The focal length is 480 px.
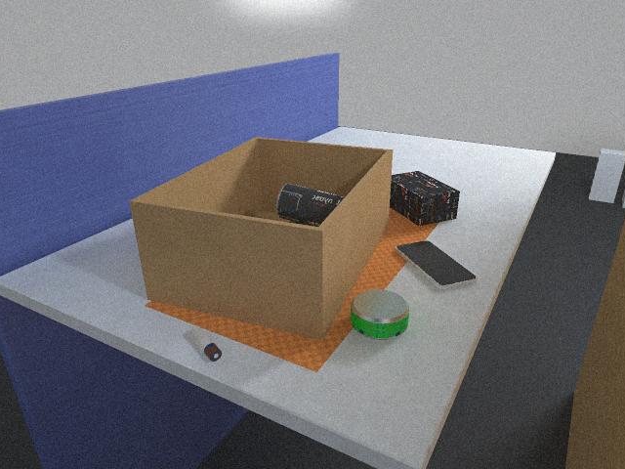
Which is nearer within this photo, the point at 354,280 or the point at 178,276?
the point at 178,276

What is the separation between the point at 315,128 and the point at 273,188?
2.430 ft

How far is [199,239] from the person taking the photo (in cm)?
68.5

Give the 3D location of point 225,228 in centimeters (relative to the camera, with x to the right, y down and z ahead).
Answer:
(-11.9, -0.9, 65.9)

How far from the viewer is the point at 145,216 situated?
704mm

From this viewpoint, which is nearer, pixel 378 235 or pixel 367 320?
pixel 367 320

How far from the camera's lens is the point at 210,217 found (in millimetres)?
661

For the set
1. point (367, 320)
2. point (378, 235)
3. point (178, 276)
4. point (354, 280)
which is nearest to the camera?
point (367, 320)

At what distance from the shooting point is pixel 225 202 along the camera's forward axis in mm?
940

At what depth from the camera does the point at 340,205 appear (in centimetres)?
68.0

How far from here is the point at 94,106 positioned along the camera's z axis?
3.144 ft

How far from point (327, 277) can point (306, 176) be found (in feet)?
1.356

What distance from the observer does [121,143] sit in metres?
1.032

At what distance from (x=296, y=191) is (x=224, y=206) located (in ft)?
0.533

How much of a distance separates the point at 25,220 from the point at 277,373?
1.926 ft

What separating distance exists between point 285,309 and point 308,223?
228mm

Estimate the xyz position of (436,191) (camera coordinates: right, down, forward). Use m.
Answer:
(0.265, -0.093, 1.029)

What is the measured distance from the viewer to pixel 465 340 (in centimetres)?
67.5

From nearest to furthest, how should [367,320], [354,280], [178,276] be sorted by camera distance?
[367,320]
[178,276]
[354,280]

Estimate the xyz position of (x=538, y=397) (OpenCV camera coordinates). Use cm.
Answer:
(84.4, 60.7, 178.5)

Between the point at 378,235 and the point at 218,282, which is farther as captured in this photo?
the point at 378,235

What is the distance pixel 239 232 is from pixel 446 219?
1.820 ft

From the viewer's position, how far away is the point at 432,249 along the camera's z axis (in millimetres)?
907
